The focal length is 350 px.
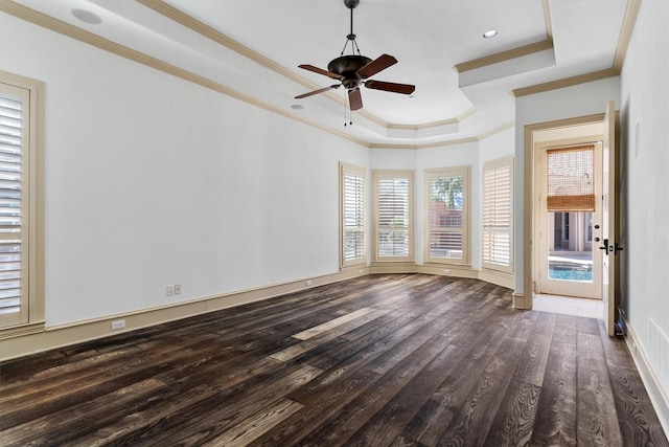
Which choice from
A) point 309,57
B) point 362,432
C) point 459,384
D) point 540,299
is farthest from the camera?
point 540,299

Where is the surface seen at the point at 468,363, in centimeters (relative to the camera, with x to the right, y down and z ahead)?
(110, 115, 290)

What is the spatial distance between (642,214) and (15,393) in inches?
187

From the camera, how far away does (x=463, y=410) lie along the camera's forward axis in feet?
7.15

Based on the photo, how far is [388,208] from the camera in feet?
25.8

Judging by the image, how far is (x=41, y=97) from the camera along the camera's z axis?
10.1 ft

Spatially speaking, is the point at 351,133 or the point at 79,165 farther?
the point at 351,133

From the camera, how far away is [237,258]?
16.1 feet

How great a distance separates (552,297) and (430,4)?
452 cm

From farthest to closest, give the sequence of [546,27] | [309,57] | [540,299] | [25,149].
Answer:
[540,299], [309,57], [546,27], [25,149]

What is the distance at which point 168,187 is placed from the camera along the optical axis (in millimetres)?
4055

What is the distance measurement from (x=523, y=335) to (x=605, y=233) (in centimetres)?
200

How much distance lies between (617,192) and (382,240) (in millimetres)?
4670

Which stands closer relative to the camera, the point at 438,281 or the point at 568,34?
the point at 568,34

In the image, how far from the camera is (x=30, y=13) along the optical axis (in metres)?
2.98

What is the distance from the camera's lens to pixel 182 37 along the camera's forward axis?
3.46 meters

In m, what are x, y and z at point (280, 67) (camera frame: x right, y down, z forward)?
(-0.69, -2.00, 4.54)

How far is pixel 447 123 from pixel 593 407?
5.68 m

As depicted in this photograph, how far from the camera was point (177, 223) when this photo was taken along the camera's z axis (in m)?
4.14

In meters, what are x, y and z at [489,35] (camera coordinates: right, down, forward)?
(1.65, -2.00, 3.76)

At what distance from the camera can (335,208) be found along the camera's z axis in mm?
6746

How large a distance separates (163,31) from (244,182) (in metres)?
2.10
